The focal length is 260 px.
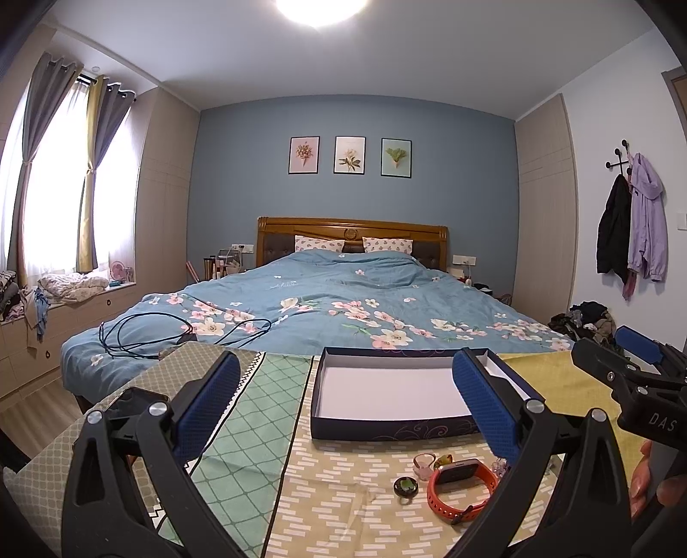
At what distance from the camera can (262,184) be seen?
2.470m

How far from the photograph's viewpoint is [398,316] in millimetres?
1002

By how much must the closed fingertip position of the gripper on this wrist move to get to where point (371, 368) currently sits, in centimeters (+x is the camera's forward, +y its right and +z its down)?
(28.7, 4.3, 11.5)

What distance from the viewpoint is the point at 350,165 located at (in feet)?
7.854

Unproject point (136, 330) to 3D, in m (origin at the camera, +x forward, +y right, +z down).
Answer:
(0.627, -0.658, 0.169)

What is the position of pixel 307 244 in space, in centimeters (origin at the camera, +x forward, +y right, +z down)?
(229.7, -33.4, -29.0)

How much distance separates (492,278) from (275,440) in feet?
9.025

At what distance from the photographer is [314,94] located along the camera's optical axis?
229.7 centimetres

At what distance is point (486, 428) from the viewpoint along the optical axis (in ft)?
0.233

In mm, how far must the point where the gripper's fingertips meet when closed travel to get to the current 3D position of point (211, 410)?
73

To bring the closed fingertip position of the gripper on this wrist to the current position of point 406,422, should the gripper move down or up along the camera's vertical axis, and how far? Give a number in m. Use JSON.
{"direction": "down", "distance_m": 0.116}

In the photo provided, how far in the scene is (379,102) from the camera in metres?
2.284

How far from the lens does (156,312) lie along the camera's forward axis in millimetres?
777

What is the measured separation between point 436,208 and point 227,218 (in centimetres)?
213.1

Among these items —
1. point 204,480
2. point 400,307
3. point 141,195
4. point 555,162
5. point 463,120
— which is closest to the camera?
point 204,480

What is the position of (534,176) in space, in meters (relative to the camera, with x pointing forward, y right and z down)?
(1.989, 1.869, -1.000)

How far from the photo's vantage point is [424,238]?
2.356 m

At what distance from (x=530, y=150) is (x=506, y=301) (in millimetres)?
1634

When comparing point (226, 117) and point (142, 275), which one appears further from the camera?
point (226, 117)

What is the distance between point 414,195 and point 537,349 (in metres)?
2.020

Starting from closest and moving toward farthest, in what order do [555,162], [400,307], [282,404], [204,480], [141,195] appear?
1. [204,480]
2. [282,404]
3. [400,307]
4. [555,162]
5. [141,195]

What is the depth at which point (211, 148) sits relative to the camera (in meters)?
2.443

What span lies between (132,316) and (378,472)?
94.0cm

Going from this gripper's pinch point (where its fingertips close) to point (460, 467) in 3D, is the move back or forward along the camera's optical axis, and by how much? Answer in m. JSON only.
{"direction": "forward", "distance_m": 0.045}

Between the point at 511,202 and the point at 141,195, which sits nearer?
the point at 141,195

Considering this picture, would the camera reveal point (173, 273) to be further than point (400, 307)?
Yes

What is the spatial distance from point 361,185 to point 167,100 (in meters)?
2.250
